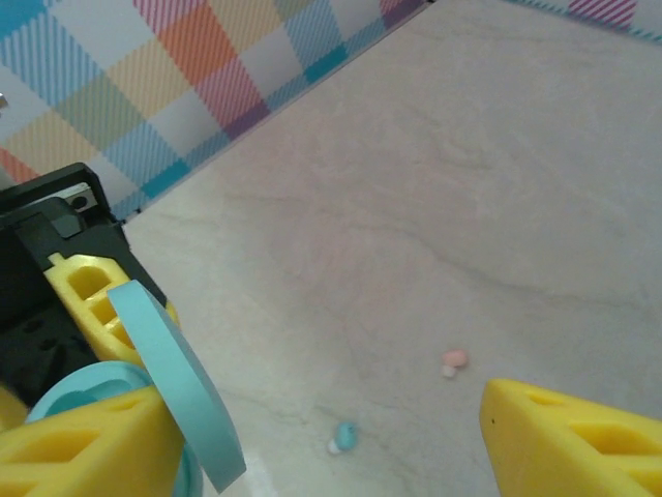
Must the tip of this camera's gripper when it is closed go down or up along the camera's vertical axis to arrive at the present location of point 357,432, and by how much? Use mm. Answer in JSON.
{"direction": "down", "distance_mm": 123}

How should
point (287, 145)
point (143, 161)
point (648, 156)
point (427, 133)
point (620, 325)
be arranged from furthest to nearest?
point (143, 161) > point (287, 145) > point (427, 133) > point (648, 156) > point (620, 325)

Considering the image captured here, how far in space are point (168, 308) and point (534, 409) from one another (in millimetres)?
114

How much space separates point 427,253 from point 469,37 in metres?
0.362

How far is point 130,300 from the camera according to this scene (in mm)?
99

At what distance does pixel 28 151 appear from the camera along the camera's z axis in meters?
0.572

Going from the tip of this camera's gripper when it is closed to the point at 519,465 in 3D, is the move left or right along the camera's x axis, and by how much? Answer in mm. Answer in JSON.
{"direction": "right", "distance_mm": 35}

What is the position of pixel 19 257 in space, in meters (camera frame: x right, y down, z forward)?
(-0.111, 0.003, 0.145)

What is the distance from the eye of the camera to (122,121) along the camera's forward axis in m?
0.611

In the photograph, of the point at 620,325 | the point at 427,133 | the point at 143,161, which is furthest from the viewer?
the point at 143,161

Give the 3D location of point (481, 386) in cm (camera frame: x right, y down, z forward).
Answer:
(12.9, 11.3, 33.5)

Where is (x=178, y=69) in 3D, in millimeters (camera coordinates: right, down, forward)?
(-221, -269, 605)

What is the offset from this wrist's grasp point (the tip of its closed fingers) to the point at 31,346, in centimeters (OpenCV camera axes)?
(-12.3, 0.5, 7.3)

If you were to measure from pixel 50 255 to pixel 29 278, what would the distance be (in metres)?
0.029

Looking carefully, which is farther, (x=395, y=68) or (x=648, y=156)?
(x=395, y=68)

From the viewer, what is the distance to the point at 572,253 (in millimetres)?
367

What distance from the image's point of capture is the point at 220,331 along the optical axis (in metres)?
0.457

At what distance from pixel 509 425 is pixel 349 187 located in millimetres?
441

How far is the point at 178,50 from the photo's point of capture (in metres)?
0.588

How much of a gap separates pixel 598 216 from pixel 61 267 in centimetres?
42.1

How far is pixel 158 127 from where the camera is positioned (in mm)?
643

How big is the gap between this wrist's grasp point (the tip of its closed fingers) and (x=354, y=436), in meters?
0.283

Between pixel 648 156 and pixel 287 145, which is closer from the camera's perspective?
pixel 648 156

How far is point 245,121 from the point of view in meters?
0.714

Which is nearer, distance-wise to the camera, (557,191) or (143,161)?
(557,191)

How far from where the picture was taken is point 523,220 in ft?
1.315

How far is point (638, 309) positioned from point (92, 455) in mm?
391
